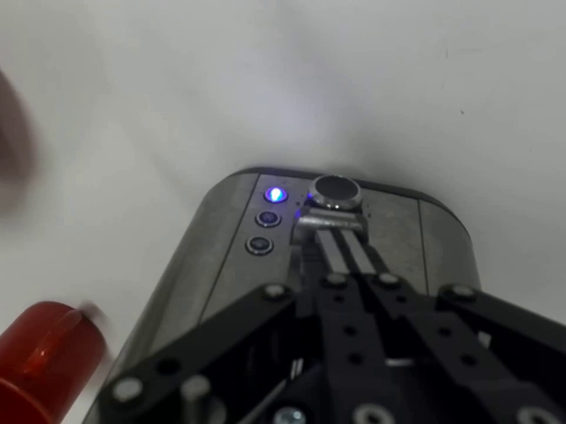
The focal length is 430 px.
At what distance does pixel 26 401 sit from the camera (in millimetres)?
358

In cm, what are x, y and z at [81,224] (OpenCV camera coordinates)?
(-14.9, 0.9, 31.0)

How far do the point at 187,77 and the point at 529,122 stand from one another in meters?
0.174

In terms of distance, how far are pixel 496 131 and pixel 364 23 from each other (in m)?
0.083

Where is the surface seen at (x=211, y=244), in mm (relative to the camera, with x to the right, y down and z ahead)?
(-31, 14, 185)

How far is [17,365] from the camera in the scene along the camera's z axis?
301 millimetres

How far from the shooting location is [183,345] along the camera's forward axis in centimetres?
9.7

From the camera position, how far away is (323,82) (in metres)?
0.223

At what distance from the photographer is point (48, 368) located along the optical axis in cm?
31.4

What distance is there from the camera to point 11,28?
0.241m

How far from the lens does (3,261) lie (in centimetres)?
35.2

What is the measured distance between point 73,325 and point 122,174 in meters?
0.153

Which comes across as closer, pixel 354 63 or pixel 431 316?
pixel 431 316

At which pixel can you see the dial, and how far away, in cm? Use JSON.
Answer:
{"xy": [335, 189], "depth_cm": 18.6}

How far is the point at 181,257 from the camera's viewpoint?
184mm

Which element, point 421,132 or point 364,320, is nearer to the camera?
point 364,320

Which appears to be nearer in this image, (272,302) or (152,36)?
(272,302)

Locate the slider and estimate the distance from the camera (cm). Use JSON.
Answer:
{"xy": [329, 221], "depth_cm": 17.6}

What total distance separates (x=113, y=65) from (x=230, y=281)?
0.499 feet
